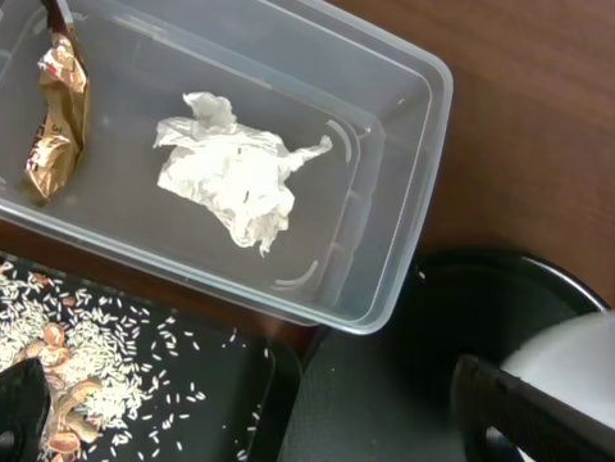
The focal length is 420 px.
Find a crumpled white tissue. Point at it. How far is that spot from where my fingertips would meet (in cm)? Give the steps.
Where the fingertips would meet: pixel (249, 379), depth: about 9.5 cm
Crumpled white tissue: pixel (233, 181), depth: about 29.7 cm
Ahead = object depth - fingertip depth = 29.7 - 9.5 = 20.2 cm
Right of the fingertips: about -1.3 cm
Down from the fingertips: about -7.0 cm
Distance = sqrt(ahead^2 + right^2 + down^2) = sqrt(20.2^2 + (-1.3)^2 + (-7.0)^2) = 21.4 cm
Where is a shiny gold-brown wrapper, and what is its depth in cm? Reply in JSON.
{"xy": [58, 122], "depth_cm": 29.2}
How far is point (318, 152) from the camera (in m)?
0.33
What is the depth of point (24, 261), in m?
0.31
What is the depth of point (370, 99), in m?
0.34
